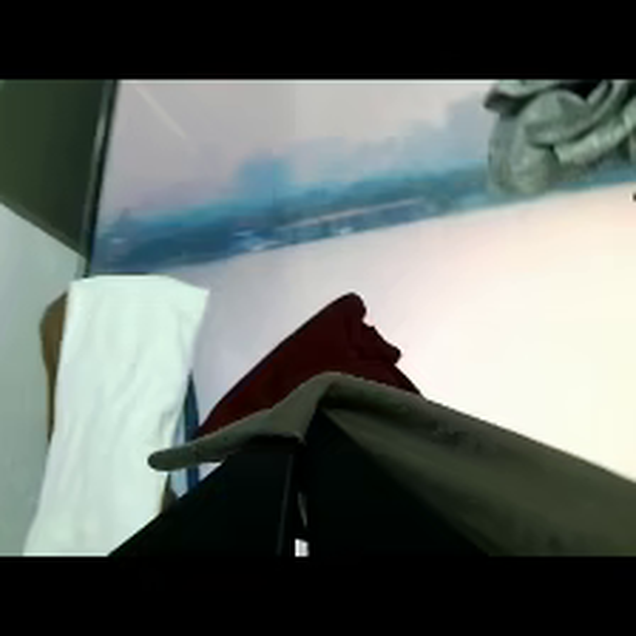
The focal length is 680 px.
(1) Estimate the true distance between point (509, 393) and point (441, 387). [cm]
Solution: 6.1 cm
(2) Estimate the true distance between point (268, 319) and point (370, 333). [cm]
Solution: 12.0 cm
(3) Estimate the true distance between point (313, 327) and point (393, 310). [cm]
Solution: 8.3 cm
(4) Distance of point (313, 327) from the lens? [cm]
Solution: 70.2 cm
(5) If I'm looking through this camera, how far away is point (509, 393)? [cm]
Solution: 60.5 cm
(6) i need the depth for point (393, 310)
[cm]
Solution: 67.9 cm
